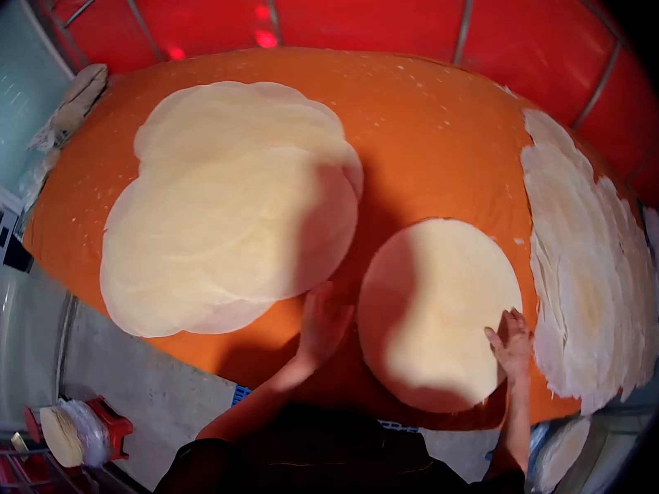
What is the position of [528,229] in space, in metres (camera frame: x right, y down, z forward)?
(0.555, -0.050, 0.536)

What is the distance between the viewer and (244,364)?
43.0cm

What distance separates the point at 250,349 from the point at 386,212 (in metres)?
0.397

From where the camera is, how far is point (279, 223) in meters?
0.516

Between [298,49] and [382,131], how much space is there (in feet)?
2.120

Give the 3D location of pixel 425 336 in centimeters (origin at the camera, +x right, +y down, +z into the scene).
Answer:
(18.1, 16.4, 42.3)

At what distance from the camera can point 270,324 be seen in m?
0.452

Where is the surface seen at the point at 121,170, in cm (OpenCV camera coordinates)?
(-68.0, -26.0, 59.7)

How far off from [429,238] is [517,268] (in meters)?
0.263

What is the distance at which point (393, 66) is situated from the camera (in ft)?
2.508

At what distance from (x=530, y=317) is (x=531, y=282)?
8.8cm

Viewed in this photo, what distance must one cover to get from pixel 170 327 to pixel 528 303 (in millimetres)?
821

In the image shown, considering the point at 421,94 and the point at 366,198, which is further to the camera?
the point at 421,94

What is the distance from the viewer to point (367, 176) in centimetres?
56.7

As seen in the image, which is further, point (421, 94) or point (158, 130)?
point (421, 94)

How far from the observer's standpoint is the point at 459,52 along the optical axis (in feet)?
2.531

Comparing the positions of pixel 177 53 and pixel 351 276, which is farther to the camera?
pixel 177 53

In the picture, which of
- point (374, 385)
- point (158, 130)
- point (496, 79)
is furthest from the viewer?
point (496, 79)

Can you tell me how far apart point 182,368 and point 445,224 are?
1.436 m

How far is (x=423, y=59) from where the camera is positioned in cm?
80.4

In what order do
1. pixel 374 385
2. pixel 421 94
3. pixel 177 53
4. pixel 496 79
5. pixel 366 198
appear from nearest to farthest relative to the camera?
pixel 374 385 → pixel 366 198 → pixel 421 94 → pixel 496 79 → pixel 177 53

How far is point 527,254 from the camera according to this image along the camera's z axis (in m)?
0.513

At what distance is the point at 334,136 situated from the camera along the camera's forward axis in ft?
1.997
